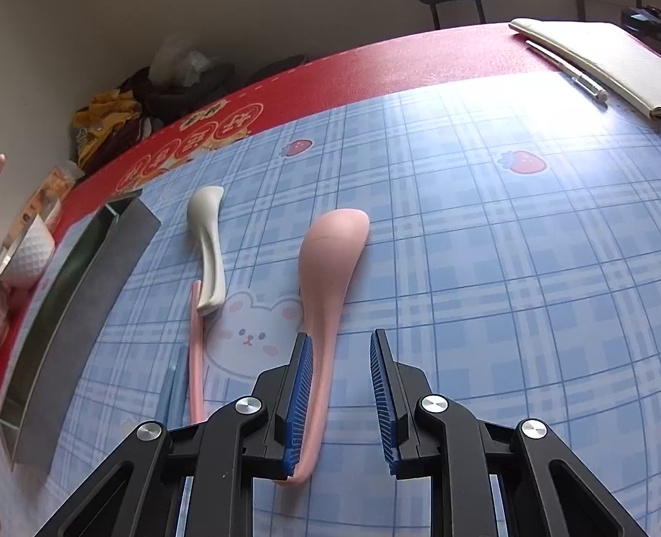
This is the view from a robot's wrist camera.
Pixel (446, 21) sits 0.802 m from the camera.
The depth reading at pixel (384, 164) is 0.208 m.
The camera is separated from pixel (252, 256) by 0.202 m.
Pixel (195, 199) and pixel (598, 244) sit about 0.270 m from each other.
